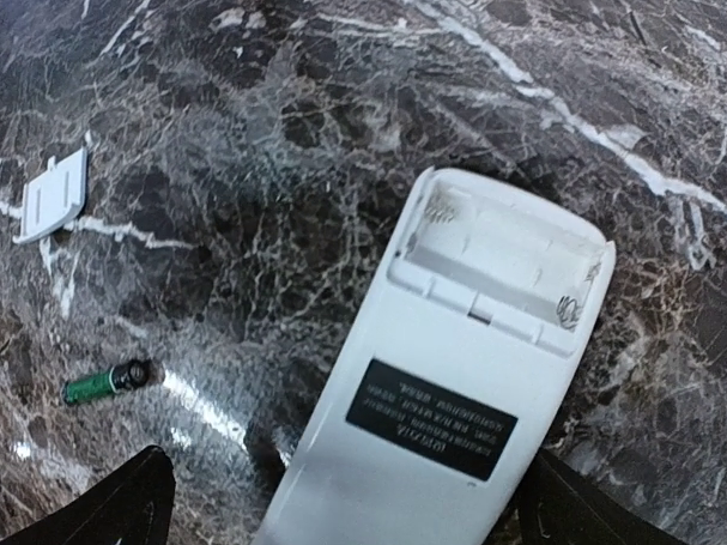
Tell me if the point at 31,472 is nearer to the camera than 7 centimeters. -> No.
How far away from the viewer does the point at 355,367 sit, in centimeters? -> 9.5 centimeters.
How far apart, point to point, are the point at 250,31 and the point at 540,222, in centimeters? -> 12.9 centimeters.
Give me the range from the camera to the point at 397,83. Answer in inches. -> 4.8 inches.
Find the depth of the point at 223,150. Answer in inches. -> 5.2 inches.
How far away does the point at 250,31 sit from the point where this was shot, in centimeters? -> 13.9 centimeters.
